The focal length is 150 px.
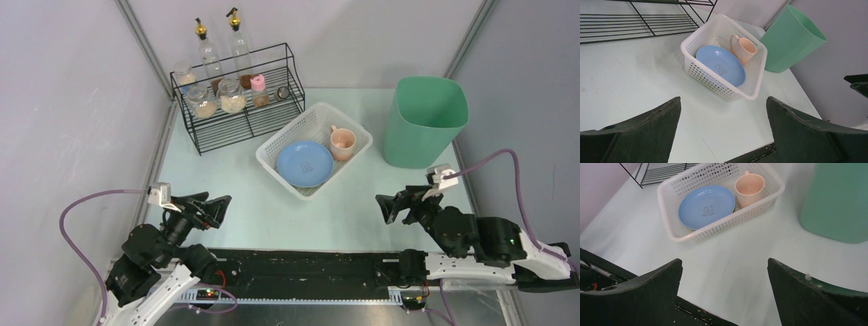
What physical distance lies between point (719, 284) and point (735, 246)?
12.4cm

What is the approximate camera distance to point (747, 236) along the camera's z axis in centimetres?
46.2

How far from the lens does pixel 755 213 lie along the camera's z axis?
1.509 ft

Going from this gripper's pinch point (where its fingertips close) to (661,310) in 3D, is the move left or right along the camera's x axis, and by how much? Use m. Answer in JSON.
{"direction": "left", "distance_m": 0.044}

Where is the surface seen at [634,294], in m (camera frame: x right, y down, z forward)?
(-0.045, 0.024, 0.071)

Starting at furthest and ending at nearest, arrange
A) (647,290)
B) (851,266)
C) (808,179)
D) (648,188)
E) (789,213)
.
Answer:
(648,188) > (808,179) > (789,213) > (851,266) > (647,290)

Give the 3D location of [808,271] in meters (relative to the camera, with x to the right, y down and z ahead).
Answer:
(0.219, 0.069, 0.383)

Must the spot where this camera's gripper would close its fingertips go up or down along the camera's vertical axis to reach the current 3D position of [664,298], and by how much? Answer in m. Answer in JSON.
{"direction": "down", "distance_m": 0.022}

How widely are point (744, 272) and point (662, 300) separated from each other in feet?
1.09

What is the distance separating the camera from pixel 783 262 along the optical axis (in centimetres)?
40.6

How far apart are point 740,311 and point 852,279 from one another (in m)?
0.29

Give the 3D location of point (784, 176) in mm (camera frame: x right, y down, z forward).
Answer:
(217, -252, 534)

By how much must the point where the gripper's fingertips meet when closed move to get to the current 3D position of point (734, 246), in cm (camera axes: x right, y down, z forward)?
(3.0, -1.1, 30.6)

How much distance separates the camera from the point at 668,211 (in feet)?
1.48

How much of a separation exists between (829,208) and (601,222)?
835mm

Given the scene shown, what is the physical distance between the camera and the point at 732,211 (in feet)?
1.51

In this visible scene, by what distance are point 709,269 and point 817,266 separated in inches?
11.70

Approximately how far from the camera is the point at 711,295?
0.41 m

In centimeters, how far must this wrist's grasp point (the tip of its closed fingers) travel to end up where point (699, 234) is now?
28.0

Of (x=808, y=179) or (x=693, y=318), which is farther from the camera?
(x=808, y=179)

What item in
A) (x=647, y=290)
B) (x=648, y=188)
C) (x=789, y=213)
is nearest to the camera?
(x=647, y=290)

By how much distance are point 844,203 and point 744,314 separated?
329mm

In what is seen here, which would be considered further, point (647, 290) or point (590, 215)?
point (590, 215)

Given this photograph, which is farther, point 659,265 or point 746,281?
point 659,265

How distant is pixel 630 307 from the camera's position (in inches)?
2.68

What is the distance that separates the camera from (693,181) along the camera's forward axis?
527 millimetres

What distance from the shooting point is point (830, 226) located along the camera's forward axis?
1.172 feet
